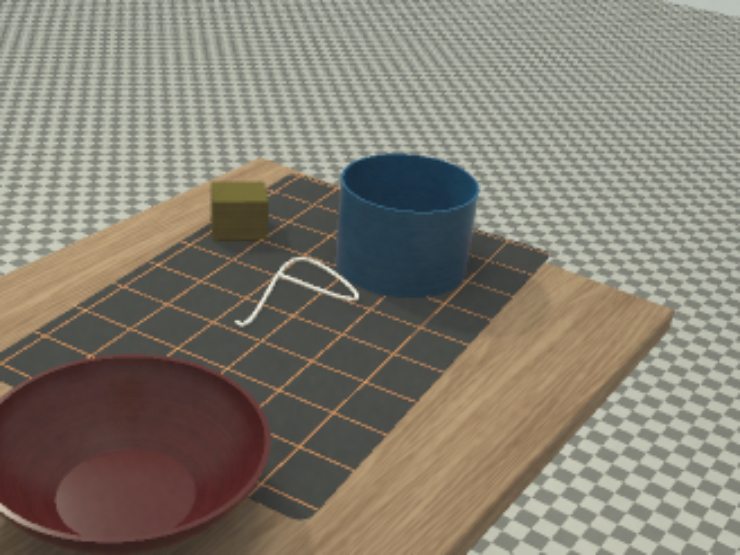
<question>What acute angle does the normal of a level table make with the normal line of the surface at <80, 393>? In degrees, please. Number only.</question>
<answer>51</answer>
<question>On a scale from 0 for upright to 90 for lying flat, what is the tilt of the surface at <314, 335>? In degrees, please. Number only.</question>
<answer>90</answer>
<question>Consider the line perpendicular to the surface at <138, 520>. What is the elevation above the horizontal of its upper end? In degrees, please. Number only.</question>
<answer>90</answer>
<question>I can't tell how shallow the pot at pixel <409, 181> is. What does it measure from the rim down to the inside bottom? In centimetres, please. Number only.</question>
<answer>10</answer>
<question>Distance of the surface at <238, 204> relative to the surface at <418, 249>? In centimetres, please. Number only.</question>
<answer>22</answer>
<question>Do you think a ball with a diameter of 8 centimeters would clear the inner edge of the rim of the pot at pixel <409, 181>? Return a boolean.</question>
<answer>true</answer>
